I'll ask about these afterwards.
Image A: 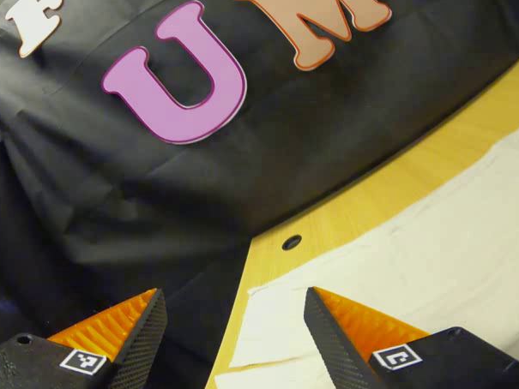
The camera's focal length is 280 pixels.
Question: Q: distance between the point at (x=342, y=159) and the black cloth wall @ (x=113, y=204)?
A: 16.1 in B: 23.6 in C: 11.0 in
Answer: B

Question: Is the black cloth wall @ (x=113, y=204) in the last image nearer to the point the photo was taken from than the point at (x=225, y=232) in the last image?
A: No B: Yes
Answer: B

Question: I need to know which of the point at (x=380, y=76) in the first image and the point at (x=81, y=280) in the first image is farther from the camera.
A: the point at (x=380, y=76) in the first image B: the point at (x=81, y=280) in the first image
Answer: B

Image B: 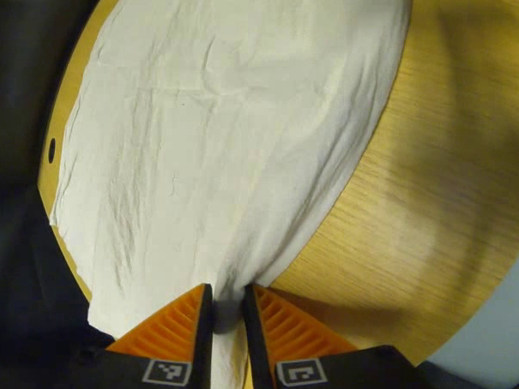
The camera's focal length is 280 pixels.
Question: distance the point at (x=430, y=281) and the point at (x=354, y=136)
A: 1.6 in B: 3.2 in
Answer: B

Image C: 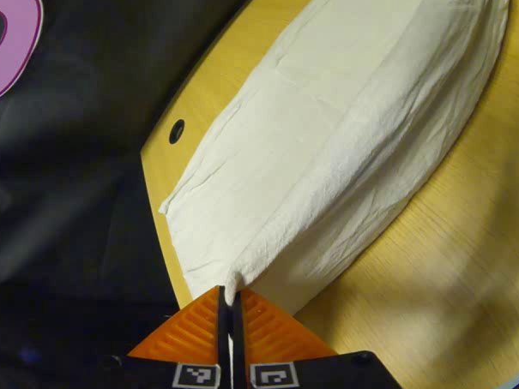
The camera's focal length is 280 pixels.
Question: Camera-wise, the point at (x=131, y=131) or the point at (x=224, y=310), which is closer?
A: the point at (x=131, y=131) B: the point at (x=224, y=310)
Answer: B

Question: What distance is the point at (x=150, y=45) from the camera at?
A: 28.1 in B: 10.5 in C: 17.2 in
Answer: C

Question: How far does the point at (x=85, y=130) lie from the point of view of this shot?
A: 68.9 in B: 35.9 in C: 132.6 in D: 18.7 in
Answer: D

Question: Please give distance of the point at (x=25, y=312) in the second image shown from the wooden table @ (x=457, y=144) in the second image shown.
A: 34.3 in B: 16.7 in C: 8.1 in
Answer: A

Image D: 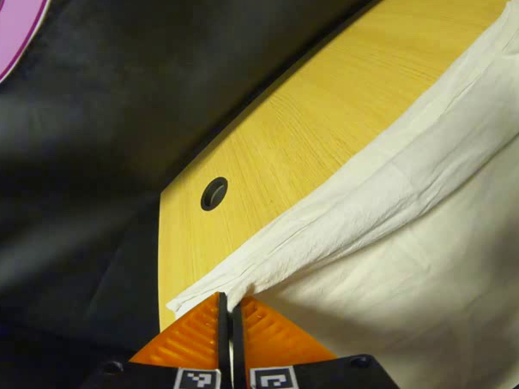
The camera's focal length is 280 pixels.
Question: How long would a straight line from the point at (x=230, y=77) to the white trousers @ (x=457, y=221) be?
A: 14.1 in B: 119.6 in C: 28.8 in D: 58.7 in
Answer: A

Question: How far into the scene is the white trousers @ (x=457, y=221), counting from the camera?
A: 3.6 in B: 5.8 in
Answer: B

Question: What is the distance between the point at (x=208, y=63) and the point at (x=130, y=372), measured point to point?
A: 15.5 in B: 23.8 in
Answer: A

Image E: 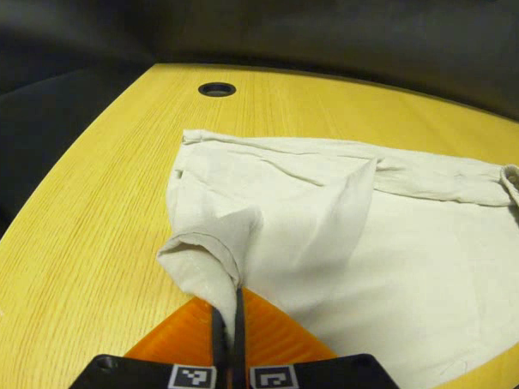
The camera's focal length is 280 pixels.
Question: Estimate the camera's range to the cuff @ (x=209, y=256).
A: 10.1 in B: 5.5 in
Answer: B

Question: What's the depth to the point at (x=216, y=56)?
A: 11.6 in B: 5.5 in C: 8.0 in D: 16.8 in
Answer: D

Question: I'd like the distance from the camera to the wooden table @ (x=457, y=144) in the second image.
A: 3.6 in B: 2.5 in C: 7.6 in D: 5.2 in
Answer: A

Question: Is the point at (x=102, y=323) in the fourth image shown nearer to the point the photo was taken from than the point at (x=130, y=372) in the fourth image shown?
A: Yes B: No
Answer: B

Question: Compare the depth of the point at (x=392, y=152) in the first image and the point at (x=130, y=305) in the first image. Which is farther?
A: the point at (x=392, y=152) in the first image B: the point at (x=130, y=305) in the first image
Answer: A

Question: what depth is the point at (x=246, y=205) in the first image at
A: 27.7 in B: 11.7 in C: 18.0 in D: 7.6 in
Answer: A

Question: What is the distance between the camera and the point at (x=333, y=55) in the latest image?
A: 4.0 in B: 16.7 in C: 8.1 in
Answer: B

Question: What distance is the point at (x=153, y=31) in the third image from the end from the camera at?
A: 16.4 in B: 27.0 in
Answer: A

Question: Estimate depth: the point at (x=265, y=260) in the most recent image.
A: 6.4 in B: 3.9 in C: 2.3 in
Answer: A

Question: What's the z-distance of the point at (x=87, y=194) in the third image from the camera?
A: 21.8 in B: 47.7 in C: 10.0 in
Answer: A

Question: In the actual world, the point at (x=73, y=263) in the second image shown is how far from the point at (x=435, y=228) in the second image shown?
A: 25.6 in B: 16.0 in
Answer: B

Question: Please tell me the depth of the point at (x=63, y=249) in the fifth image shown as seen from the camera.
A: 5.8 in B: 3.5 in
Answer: A

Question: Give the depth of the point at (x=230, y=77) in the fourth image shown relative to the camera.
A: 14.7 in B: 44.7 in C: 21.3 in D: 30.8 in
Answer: A

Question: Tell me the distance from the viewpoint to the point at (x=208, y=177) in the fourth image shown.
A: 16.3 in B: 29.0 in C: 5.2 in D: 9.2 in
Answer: A

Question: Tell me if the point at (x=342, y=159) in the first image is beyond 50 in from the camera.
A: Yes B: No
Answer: B

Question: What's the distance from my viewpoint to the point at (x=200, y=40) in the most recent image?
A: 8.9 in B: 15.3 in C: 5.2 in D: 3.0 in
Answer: B

